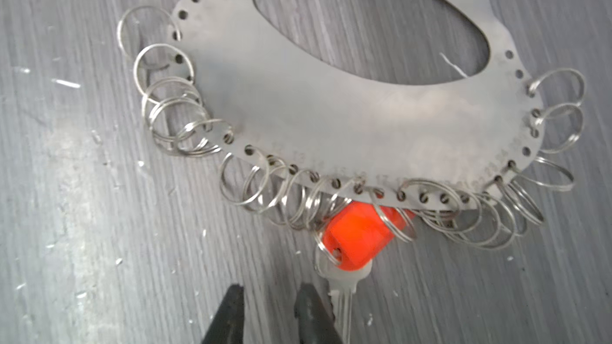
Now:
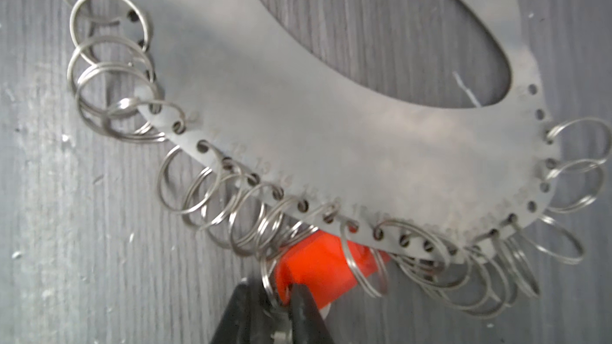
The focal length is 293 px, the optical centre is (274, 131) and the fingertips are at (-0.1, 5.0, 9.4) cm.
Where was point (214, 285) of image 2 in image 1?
[275, 260]
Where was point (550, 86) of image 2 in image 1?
[523, 49]
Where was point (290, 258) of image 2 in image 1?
[333, 228]
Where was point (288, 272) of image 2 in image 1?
[332, 240]
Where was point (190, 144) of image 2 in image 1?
[239, 150]
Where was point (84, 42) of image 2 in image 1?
[148, 88]
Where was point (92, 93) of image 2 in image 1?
[157, 125]
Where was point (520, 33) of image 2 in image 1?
[490, 10]
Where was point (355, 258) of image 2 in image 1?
[386, 218]
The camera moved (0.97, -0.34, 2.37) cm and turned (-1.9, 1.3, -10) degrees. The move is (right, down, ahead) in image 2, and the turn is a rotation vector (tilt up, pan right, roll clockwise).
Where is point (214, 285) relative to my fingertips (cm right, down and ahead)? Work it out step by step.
Match in image 1: (275, 260)
Lens distortion: small
Without the rotation = (275, 260) rotated by (1.9, -1.3, 10) degrees = (247, 246)
Parallax in y = 246 - 285 = -39 px
Pixels from centre = 246 - 131 = 115 px
Depth = (focal length * move down - pixels from centre * move ahead) / parallax = (293 * (-0.34) - 115 * 2.37) / (-39) = (-99.62 - 272.55) / (-39) = -372.17 / (-39) = 9.5 cm
Right of the camera: about -1.9 cm
Down from the camera: about 4.7 cm
Offset = (right, down, depth) - fingertips = (-1.9, 4.7, 9.5) - (-0.1, 5.0, 9.4) = (-1.8, -0.3, 0.1) cm
Would closing now pinch that exact spot? yes
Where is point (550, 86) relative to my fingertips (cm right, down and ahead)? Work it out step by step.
Match in image 1: (523, 49)
Lens distortion: small
Without the rotation = (523, 49) rotated by (1.9, -1.3, 10) degrees = (525, 84)
Parallax in x = 525 - 550 = -25 px
Pixels from centre = 525 - 274 = 251 px
Depth = (focal length * move right - pixels from centre * move ahead) / parallax = (293 * 0.97 - 251 * 2.37) / (-25) = (284.21 - 594.87) / (-25) = -310.66 / (-25) = 12.4 cm
Right of the camera: about 11.8 cm
Down from the camera: about -1.8 cm
Offset = (right, down, depth) - fingertips = (11.8, -1.8, 12.4) - (-0.1, 5.0, 9.4) = (11.9, -6.8, 3.0) cm
Would closing now pinch that exact spot? no
